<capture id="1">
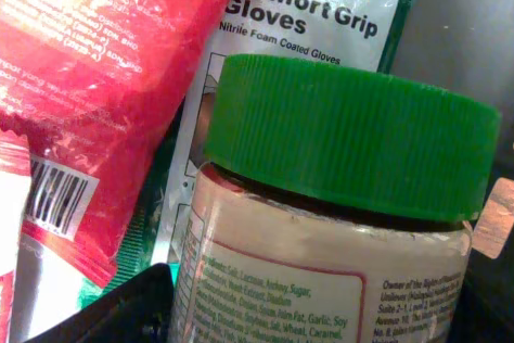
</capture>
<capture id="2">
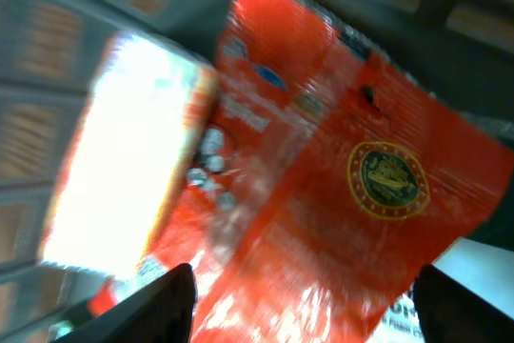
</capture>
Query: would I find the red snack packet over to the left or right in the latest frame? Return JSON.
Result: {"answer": "right"}
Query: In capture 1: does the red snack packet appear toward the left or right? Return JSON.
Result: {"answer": "left"}
